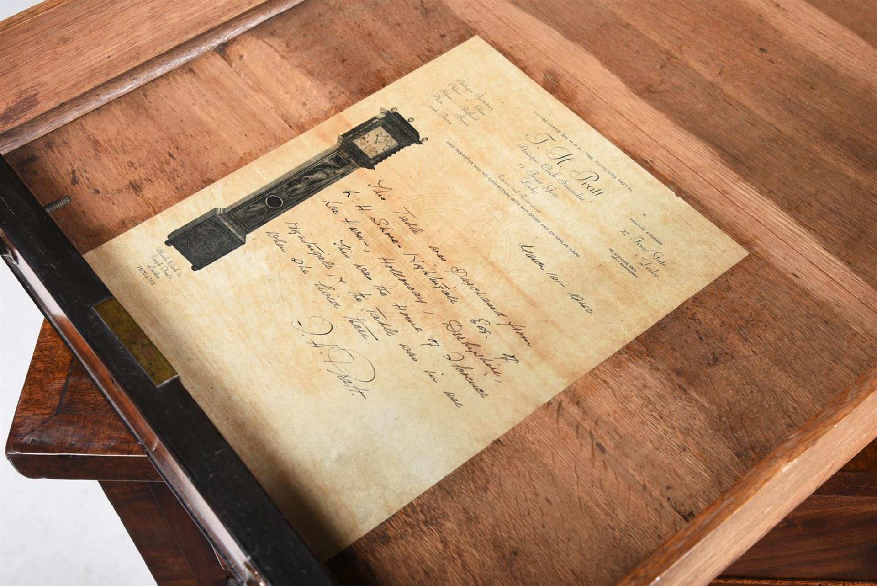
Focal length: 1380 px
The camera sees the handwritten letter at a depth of twenty-five inches.
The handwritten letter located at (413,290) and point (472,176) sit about three inches from each other.
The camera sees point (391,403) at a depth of twenty-four inches.
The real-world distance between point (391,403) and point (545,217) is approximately five inches.
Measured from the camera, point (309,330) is twenty-five inches away.
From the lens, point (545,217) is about twenty-six inches away.
